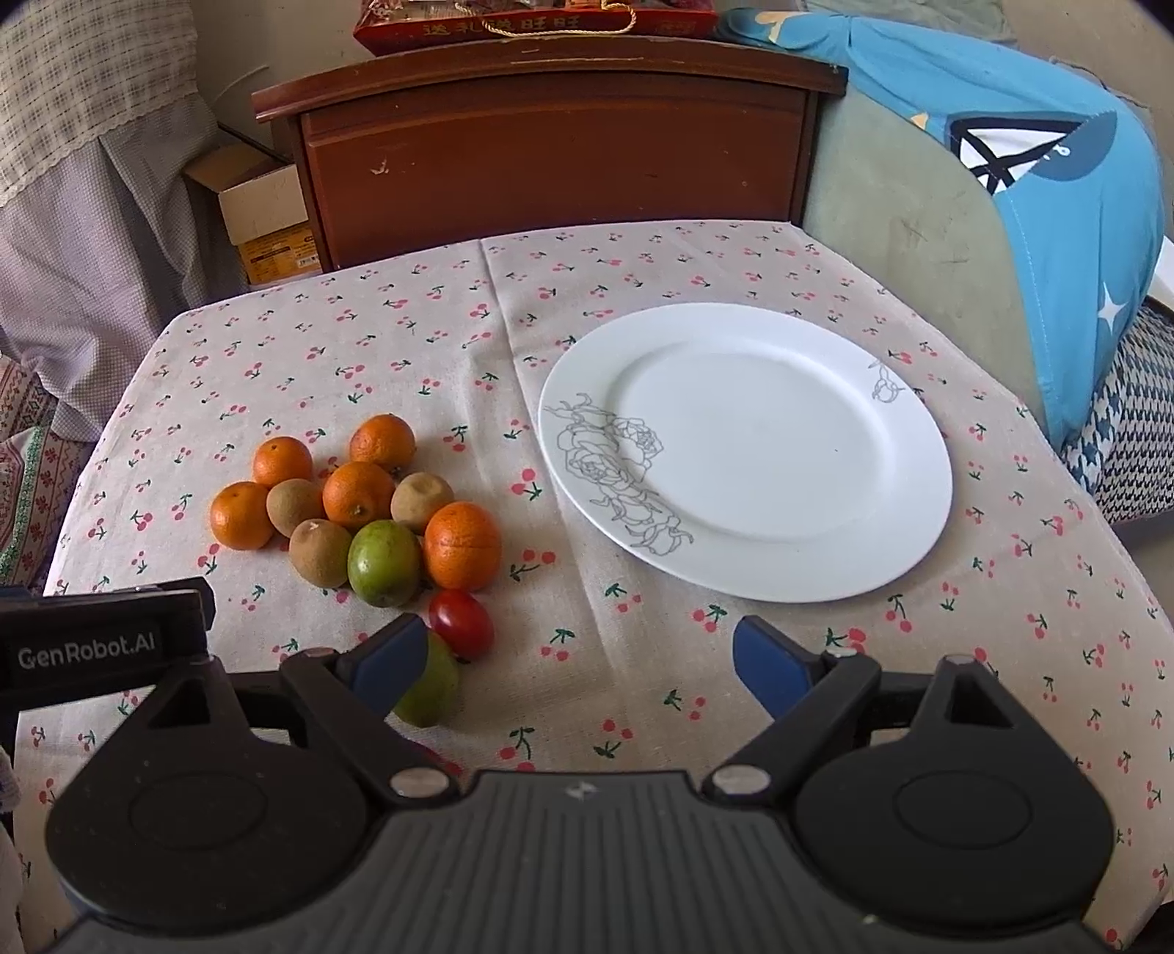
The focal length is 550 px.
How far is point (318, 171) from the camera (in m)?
0.352
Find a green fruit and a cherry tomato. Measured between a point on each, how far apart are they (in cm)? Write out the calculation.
Green fruit: at (384, 563), depth: about 18.4 cm
Cherry tomato: at (461, 622), depth: about 17.9 cm
Offset in the image plane: about 3.4 cm
Depth offset = 18.4 - 17.9 = 0.5 cm
Distance = sqrt(offset in the image plane^2 + depth offset^2) = sqrt(3.4^2 + 0.5^2) = 3.4 cm
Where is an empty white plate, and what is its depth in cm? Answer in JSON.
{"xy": [749, 514], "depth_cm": 21.8}
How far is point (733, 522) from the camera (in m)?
0.216
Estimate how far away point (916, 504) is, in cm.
21.0
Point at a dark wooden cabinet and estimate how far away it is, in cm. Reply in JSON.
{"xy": [551, 147], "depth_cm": 37.4}
